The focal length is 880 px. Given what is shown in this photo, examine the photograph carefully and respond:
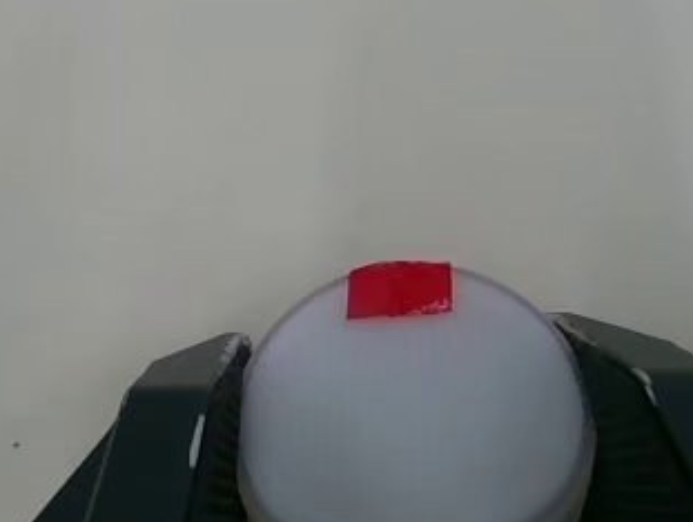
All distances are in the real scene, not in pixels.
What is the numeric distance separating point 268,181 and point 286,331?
0.126 feet

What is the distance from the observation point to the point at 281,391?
8.3 cm

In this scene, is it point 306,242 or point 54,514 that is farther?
point 306,242

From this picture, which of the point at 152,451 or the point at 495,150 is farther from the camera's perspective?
the point at 495,150

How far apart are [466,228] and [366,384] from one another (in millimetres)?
40

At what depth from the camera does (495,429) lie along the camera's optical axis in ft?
0.26

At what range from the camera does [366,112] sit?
12.8 cm

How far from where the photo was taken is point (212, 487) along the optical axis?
72 millimetres

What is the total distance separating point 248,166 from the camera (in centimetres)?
12.2

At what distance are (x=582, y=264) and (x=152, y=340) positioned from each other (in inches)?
2.14

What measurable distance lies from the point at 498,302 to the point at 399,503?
0.02 m

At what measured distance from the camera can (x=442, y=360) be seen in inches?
3.24

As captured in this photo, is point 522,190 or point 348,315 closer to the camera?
point 348,315

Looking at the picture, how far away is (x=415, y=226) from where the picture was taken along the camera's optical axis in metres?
0.12

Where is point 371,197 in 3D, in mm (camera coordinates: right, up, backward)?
(3, 8, -119)

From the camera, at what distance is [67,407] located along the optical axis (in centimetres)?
10.0

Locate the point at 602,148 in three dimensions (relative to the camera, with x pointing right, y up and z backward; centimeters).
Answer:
(3.5, 1.6, -12.3)

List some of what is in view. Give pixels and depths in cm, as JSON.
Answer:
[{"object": "cap", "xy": [417, 442], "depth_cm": 7.7}]
